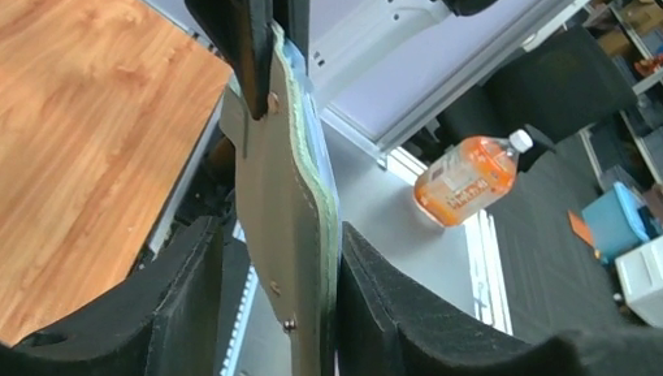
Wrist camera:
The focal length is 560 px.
From the viewpoint of this photo, the surface at column 64, row 266 is 19.4 in away.
Looking through the camera, the surface at column 50, row 204 is about 20.2 in away.
The depth of the surface at column 130, row 51 is 27.9 in.
A string stretched from the surface at column 50, row 204 to the surface at column 284, row 184 would measure 18.0 in.
A string stretched from the surface at column 454, row 241 to the surface at column 225, row 299 would measure 20.2 in.
Looking at the surface at column 454, row 241 and the surface at column 284, row 184, what sits nearer the lens is the surface at column 284, row 184.
Along the camera's viewing axis, the surface at column 225, row 299 is 23.3 in out.
The surface at column 355, row 61 sits 22.2 in from the camera.
